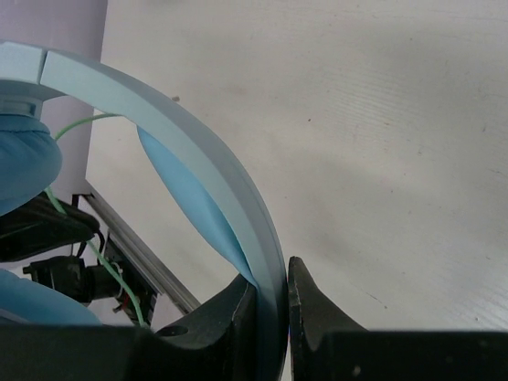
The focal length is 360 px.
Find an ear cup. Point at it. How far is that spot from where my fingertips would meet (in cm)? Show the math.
Where the fingertips would meet: at (277, 264), depth ≈ 14.9 cm
Ear cup: at (31, 159), depth ≈ 12.1 cm
Ahead = object depth - fingertip depth = 12.1 - 14.9 = -2.8 cm
Right of the fingertips ≈ -8.3 cm
Down from the fingertips ≈ -3.9 cm
Total distance = √(ahead² + right² + down²) = √((-2.8)² + (-8.3)² + (-3.9)²) = 9.6 cm
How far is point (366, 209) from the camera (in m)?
0.317
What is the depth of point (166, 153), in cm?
10.2
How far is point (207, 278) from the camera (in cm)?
48.9
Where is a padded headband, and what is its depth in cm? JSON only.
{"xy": [210, 185], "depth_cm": 10.1}
